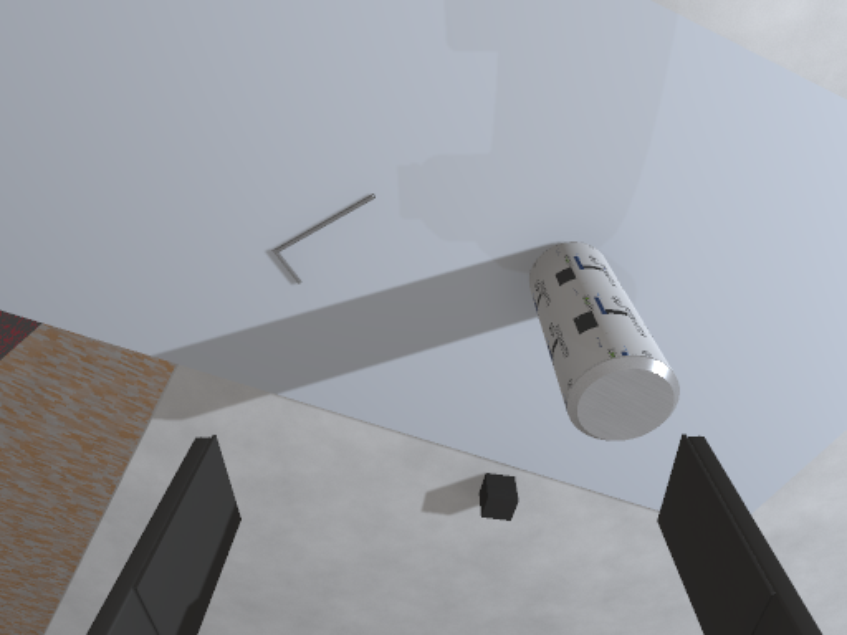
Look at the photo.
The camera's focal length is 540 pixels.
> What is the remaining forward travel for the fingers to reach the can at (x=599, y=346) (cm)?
Approximately 14.4 cm
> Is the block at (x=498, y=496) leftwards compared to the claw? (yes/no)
No
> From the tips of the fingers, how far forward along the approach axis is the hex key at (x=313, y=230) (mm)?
Approximately 258 mm
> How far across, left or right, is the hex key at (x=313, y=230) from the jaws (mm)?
83 mm left
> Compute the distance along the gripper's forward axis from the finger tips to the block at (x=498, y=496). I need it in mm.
Approximately 245 mm
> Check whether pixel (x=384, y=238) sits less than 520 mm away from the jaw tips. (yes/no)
Yes
